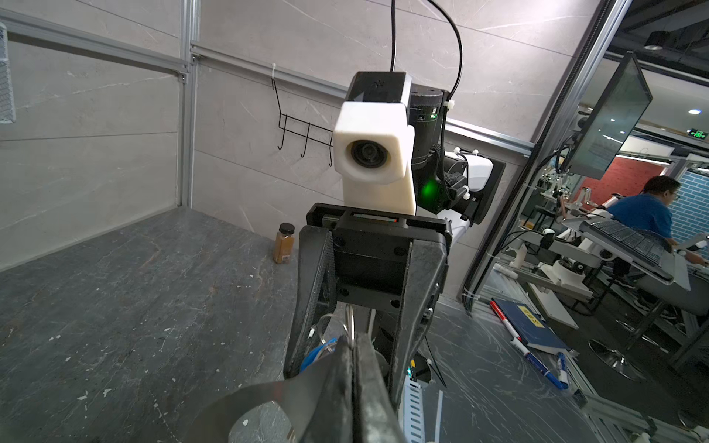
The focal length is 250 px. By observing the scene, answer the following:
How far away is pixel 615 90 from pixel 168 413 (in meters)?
0.895

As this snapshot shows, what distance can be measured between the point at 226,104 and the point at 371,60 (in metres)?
0.469

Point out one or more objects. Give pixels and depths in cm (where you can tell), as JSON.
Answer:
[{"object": "brown spice jar", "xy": [284, 244], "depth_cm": 70.6}, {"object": "blue-tagged key", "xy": [316, 352]}]

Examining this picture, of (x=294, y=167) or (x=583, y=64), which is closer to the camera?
(x=583, y=64)

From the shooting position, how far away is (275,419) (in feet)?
1.269

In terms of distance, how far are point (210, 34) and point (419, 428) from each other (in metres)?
1.044

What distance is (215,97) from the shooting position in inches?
30.83

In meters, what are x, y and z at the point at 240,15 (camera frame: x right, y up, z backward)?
(-0.323, 0.516, -0.702)

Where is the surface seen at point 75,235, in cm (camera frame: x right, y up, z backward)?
(-67.4, -5.8, -59.9)

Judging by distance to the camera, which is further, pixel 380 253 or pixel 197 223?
pixel 197 223

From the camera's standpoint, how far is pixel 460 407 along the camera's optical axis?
0.485 metres

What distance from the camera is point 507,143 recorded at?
64.2 centimetres

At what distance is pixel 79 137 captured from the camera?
0.558 meters

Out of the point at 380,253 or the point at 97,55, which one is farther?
the point at 97,55

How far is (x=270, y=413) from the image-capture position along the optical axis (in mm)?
391

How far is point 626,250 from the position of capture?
1.553ft

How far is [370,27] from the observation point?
64.8 centimetres

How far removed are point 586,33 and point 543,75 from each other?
4.12 inches
